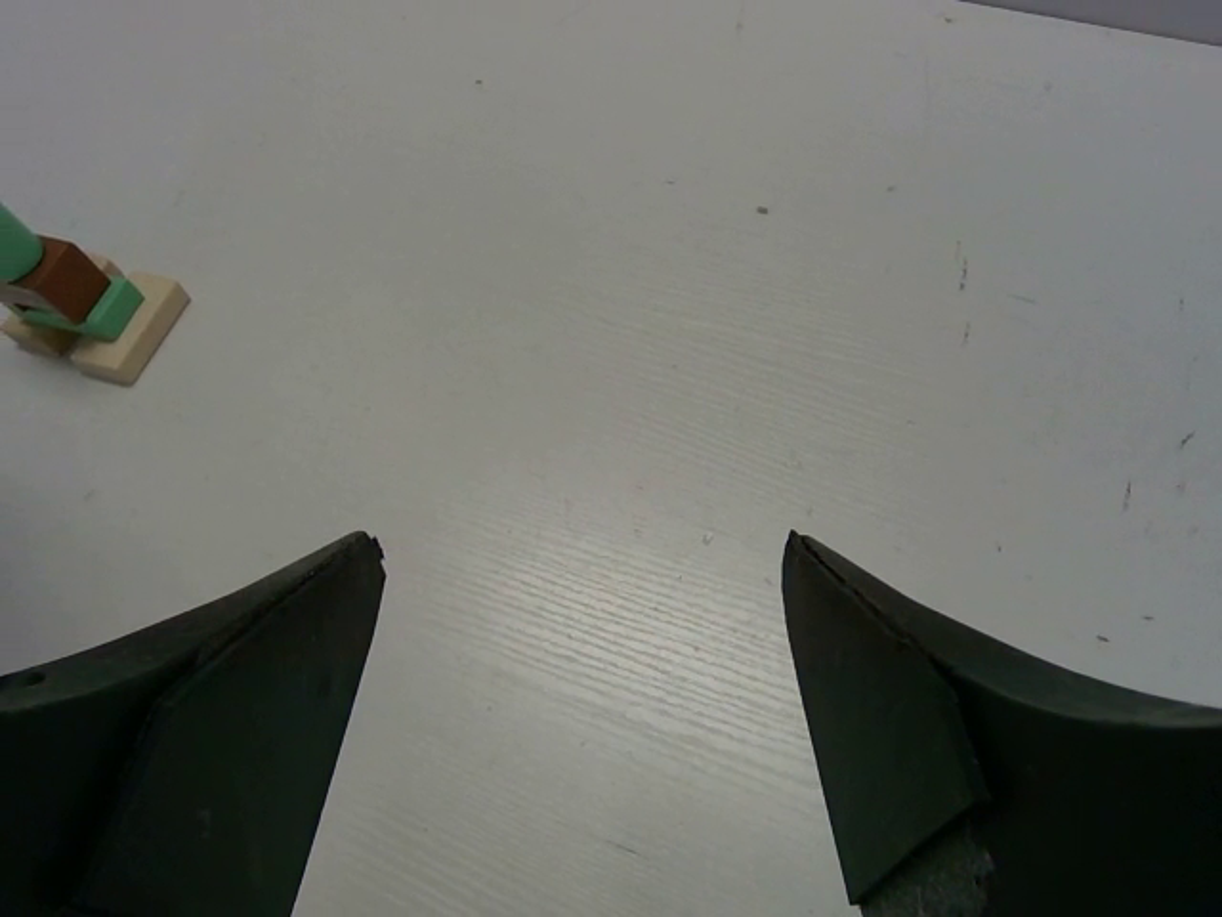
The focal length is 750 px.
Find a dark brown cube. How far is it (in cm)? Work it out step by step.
Position in the image: (65, 285)
Opposite edges: (36, 308), (83, 254)
Apparent size = √((83 − 36)² + (308 − 254)²) = 72 px
Real size ≈ 3.5 cm
Depth = focal length × real size / apparent size = 750 × 3.5 / 72 = 36.5 cm
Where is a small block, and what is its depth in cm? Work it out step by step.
Position in the image: (111, 362)
Opposite edges: (96, 377), (165, 279)
Apparent size = √((165 − 96)² + (377 − 279)²) = 120 px
Real size ≈ 6.3 cm
Depth = focal length × real size / apparent size = 750 × 6.3 / 120 = 39.4 cm
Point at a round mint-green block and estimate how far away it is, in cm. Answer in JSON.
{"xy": [20, 243], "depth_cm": 33.8}
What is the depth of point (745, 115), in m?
0.448
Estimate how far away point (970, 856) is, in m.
0.073
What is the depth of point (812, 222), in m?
0.409
